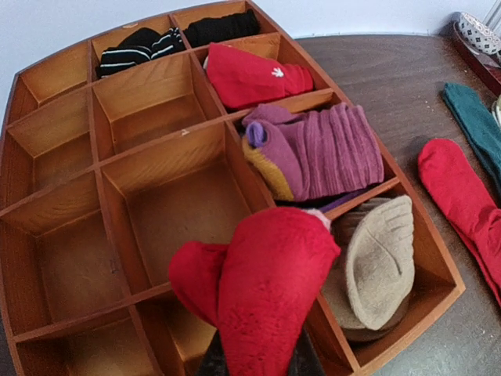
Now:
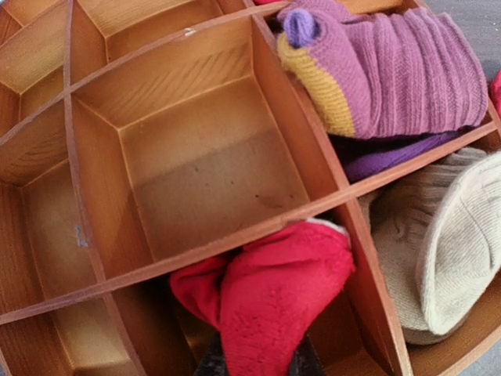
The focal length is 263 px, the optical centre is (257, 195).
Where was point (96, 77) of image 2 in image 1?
[119, 157]
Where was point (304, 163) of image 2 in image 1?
hidden
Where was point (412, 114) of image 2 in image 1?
[330, 182]
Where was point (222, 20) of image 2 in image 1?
[206, 124]
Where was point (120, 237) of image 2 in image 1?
[135, 272]
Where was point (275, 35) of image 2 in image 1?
[240, 136]
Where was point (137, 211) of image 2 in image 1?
[141, 258]
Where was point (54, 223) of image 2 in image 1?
[68, 267]
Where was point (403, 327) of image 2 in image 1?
[342, 327]
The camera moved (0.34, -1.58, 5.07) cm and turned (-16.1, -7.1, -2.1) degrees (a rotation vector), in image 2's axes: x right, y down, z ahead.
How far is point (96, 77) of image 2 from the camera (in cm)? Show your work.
In image 1: (119, 157)
Lens distortion: too large to triangulate
Estimated depth ≈ 8.7 cm
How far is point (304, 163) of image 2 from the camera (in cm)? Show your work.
In image 1: hidden, so can't triangulate
Estimated depth ≈ 10.8 cm
